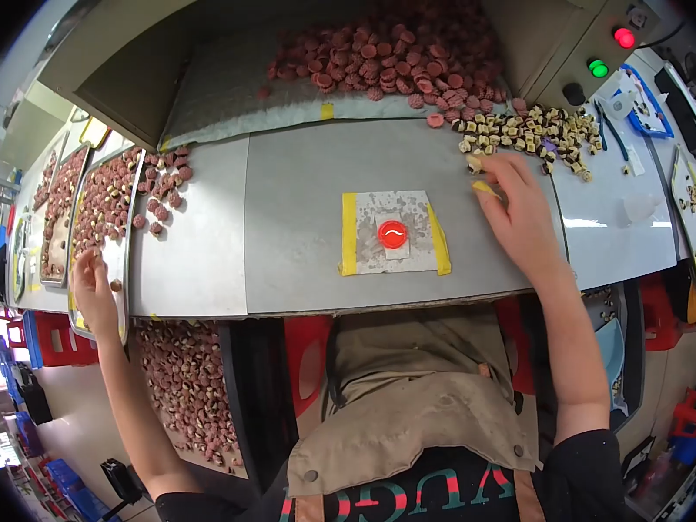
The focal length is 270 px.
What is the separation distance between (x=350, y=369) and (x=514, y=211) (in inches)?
12.85

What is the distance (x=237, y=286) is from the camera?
0.970 feet

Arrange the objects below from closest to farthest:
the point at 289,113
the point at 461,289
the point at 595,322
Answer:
1. the point at 461,289
2. the point at 289,113
3. the point at 595,322

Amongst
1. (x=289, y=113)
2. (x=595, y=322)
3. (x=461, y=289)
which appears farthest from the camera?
(x=595, y=322)

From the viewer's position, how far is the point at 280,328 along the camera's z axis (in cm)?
56.1

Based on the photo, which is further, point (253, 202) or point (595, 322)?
point (595, 322)

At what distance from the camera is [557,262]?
7.85 inches

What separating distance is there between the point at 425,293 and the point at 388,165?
0.489ft

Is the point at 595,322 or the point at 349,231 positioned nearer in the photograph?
the point at 349,231

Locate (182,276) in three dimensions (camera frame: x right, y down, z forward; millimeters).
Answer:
(-219, 19, 306)

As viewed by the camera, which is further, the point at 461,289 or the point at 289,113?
the point at 289,113

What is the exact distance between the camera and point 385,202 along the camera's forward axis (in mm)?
287

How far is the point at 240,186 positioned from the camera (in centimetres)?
31.0

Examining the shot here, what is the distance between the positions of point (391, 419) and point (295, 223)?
0.758ft

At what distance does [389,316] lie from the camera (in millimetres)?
424

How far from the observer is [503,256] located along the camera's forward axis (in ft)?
0.88

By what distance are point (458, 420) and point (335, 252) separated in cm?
20.5

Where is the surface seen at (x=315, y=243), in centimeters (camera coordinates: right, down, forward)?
(-3.6, -2.0, 29.2)

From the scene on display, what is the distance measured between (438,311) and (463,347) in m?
0.07

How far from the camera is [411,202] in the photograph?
28.4cm

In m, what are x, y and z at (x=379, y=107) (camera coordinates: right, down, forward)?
(0.038, -0.190, 0.290)

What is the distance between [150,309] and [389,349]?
14.58 inches

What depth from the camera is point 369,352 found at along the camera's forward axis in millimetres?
400
